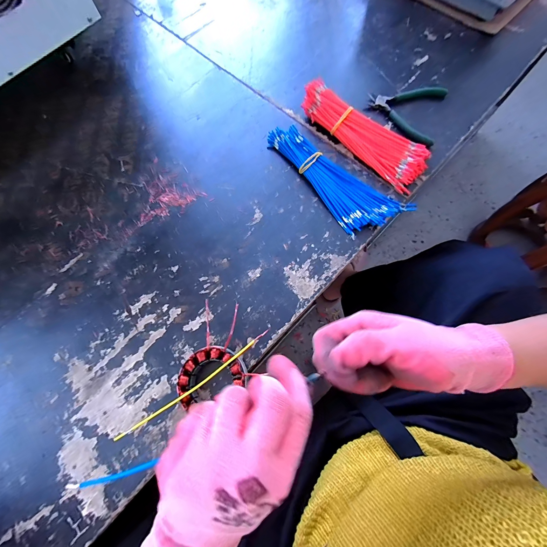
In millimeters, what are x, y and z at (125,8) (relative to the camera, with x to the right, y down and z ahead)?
(-344, -614, 605)

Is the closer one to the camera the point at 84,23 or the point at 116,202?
the point at 116,202

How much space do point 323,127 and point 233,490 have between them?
52.6 cm

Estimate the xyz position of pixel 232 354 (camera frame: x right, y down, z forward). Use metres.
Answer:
(-0.054, 0.106, 0.340)

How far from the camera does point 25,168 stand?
0.494 metres

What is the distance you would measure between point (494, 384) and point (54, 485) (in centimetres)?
49.8

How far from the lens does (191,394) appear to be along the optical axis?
32.9 cm

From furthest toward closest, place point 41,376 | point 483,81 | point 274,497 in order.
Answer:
point 483,81 → point 41,376 → point 274,497

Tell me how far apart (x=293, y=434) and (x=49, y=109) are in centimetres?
73.8

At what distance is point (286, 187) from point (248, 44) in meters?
0.372

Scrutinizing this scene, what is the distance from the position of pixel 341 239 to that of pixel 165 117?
16.60 inches

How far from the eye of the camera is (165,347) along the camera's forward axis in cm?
37.7

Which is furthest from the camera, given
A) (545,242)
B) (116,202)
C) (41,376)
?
(545,242)

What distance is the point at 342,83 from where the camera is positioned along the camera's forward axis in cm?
52.7

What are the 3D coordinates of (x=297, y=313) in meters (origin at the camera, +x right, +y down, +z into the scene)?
(0.035, 0.059, 0.382)

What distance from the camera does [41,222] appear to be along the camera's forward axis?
0.452 meters

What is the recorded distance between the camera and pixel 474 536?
0.644 feet

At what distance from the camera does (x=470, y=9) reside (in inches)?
21.51

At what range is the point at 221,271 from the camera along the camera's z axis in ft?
1.349

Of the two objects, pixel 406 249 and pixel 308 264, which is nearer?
pixel 308 264

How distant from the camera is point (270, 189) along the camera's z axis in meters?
0.454

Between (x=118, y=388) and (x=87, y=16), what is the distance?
0.689m

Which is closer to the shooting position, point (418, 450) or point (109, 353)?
point (418, 450)
